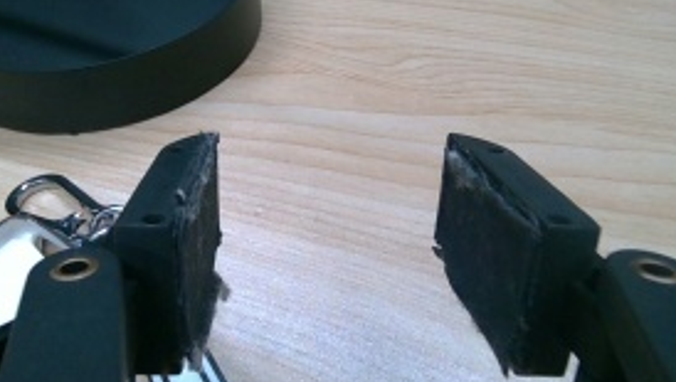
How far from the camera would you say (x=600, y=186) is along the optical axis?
191 mm

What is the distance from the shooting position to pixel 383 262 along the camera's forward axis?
0.17 meters

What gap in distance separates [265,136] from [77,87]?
0.07 metres

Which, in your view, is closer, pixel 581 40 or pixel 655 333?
pixel 655 333

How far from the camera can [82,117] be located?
7.61 inches

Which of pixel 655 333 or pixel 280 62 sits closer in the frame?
pixel 655 333

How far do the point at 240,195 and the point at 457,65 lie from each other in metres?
0.12

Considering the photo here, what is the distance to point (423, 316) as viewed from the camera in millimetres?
155

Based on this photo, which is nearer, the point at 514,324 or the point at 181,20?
the point at 514,324

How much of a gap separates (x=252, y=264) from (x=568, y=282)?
10.4 centimetres

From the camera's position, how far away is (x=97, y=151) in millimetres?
194

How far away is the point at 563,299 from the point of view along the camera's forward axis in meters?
0.08

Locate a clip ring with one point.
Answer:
(43,198)

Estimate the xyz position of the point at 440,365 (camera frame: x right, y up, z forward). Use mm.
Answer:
(26, -46, 147)

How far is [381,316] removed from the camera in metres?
0.15

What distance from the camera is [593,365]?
73mm

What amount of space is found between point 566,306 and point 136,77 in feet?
0.54

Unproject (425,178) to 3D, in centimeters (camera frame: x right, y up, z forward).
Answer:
(3.0, 0.5, 19.0)
